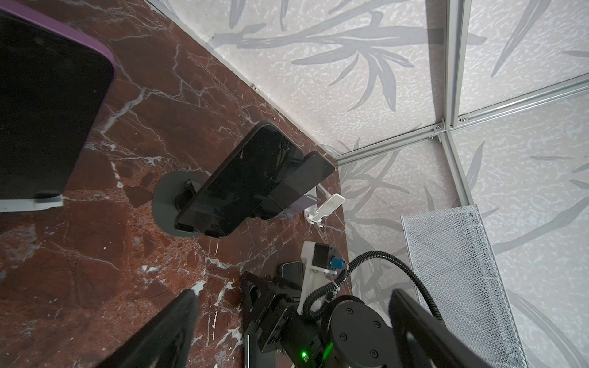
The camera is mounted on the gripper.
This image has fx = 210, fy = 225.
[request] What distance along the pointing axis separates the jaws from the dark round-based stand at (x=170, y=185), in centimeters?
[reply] ~18.1 centimetres
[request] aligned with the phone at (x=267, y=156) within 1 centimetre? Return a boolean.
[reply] false
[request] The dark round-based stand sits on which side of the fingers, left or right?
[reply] left
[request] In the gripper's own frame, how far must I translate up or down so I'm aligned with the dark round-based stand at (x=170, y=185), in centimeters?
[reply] down 3.6 centimetres
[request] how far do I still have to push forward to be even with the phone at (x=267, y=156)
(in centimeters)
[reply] ~14.0 centimetres
